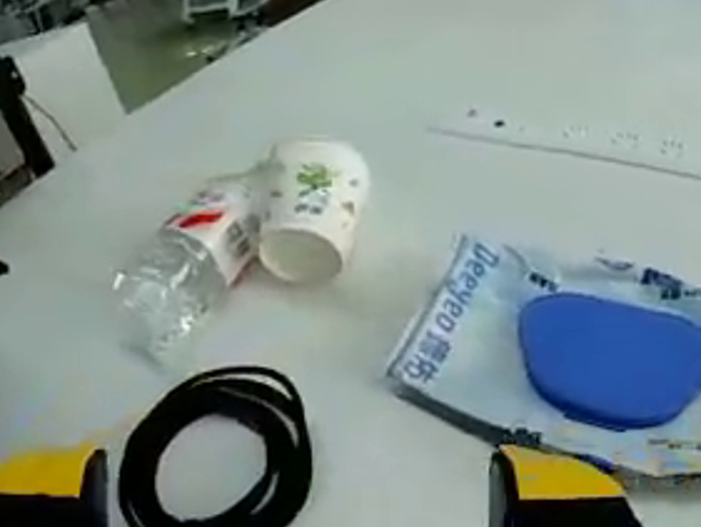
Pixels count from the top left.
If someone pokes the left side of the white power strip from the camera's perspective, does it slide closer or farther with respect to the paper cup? farther
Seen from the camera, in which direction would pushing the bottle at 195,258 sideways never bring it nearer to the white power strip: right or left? left
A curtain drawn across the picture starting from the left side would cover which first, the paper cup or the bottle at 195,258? the bottle
